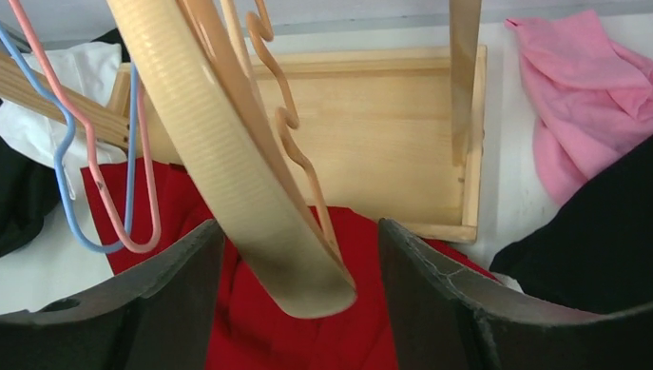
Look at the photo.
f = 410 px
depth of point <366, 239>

46.7 centimetres.

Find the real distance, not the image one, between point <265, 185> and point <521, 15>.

I get 57.5 centimetres.

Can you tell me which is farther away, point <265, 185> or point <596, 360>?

Point <265, 185> is further away.

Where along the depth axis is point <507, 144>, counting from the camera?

Estimated at 51.7 centimetres.

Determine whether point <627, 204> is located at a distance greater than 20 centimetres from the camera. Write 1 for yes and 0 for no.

1

